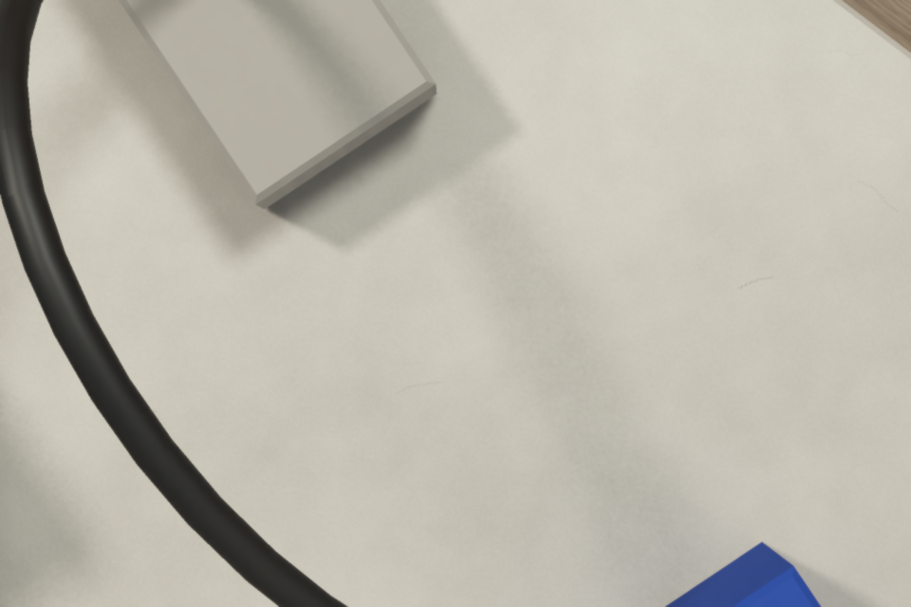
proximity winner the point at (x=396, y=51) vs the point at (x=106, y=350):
the point at (x=106, y=350)
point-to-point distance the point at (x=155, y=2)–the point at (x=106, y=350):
19.7 centimetres
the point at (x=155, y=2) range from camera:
76.3 centimetres
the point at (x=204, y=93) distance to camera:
76.3 centimetres
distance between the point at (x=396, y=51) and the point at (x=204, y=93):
5.6 centimetres
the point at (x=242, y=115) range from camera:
76.3 centimetres
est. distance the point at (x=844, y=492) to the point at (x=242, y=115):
21.3 centimetres
